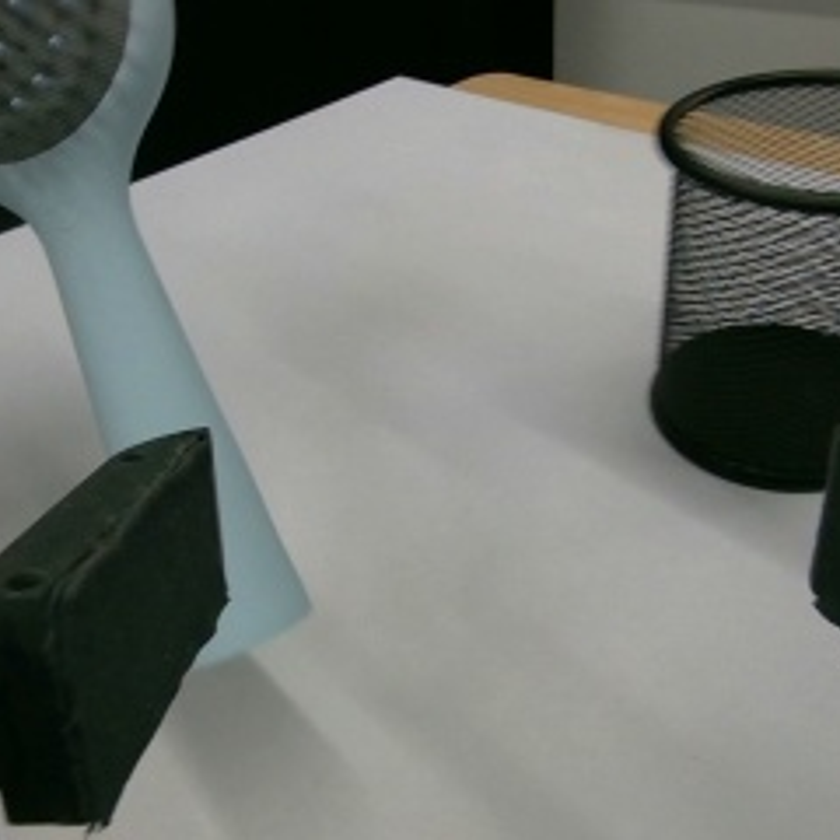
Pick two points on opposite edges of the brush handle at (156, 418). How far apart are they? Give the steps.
Real size ~ 2.3 cm
Endpoints: (105, 441), (211, 395)
Size in pixels = sqrt((211 - 105)**2 + (441 - 395)**2) = 116 px
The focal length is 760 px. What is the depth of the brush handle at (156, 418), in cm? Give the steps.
Distance = focal length * real size / size in pixels = 760 * 2.3 / 116 = 15.1 cm
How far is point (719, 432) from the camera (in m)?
0.23
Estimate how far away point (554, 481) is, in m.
0.25
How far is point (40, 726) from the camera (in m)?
0.06
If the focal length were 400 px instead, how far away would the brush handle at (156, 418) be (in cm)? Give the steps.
Distance = focal length * real size / size in pixels = 400 * 2.3 / 116 = 7.9 cm
